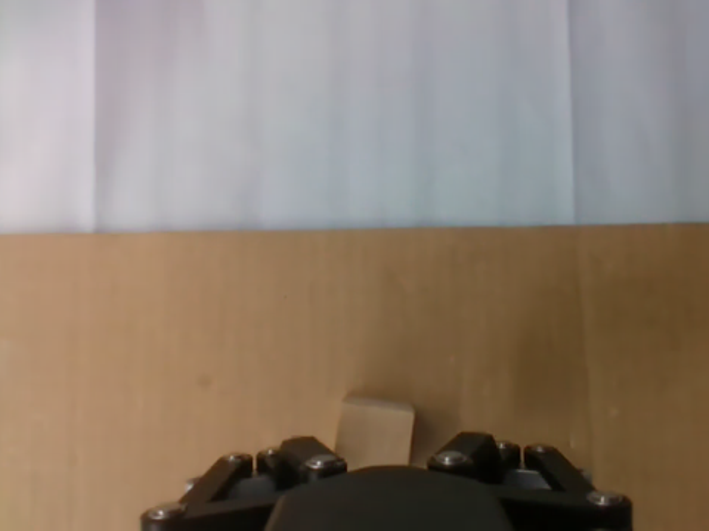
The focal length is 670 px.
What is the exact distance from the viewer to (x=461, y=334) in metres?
0.289

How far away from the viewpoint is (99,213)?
30.5 centimetres

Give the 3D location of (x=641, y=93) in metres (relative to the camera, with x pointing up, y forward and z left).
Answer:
(0.080, 0.301, -0.133)

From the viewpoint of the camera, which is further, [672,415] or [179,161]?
[179,161]

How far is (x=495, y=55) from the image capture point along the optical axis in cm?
30.6

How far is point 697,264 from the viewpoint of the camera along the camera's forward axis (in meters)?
0.287

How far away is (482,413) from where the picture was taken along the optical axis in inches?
11.21

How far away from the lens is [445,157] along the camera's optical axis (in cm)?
30.2

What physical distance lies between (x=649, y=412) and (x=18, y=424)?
26.8cm

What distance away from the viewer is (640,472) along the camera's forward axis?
27.9 centimetres

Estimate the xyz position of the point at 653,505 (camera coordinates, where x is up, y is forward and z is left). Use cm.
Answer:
(-10.2, 27.7, -12.7)

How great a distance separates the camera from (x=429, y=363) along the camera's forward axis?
28.8cm

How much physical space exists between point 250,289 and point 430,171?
96mm

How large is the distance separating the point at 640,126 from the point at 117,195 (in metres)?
0.239

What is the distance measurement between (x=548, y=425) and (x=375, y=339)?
0.083 m

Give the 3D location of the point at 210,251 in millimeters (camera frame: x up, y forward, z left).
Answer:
(6, 298, 63)

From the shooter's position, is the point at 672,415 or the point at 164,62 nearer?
the point at 672,415

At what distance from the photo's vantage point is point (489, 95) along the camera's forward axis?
304mm

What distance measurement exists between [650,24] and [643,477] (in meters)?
0.205

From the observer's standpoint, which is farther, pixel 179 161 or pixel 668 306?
pixel 179 161

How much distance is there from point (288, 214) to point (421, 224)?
0.197ft
